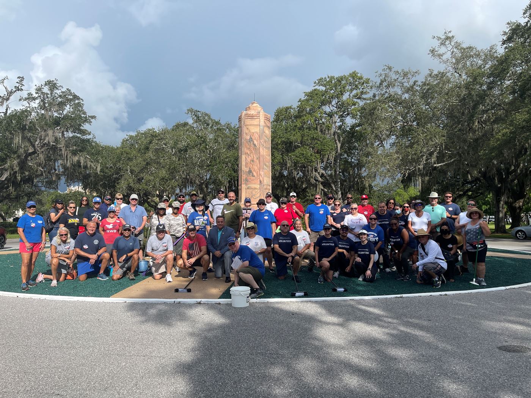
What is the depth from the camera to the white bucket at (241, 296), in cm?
584.8
